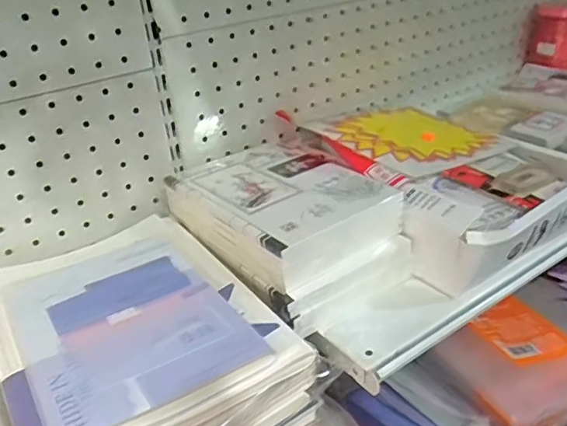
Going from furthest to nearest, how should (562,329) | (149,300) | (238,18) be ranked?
1. (562,329)
2. (238,18)
3. (149,300)

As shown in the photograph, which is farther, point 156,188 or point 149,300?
point 156,188

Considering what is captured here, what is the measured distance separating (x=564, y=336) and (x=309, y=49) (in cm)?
44.6

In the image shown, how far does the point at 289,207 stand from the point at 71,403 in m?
0.228

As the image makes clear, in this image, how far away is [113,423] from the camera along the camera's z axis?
0.316 metres

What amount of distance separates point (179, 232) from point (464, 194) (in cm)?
27.3

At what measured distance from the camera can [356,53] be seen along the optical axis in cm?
67.9

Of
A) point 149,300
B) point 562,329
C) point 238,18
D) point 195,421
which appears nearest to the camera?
point 195,421

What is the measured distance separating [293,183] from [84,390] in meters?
0.257

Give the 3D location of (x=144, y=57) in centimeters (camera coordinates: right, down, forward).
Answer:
(-13.4, -14.9, 52.7)

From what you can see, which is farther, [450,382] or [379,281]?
[450,382]

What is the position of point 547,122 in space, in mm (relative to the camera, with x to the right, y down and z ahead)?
(319, -110, 662)

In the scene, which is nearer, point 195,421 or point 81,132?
point 195,421

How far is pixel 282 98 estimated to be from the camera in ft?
2.070

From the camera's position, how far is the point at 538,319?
2.212ft

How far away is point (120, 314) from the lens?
40.5cm

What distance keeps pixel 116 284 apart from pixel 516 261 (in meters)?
0.347

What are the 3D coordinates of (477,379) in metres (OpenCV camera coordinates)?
(0.213, 0.183, 0.602)

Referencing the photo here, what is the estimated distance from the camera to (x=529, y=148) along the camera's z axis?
0.605m

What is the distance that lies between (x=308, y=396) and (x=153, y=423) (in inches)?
5.39

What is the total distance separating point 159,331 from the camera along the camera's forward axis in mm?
388

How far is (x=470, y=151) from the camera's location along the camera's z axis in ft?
1.946

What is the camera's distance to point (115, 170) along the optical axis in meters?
0.545
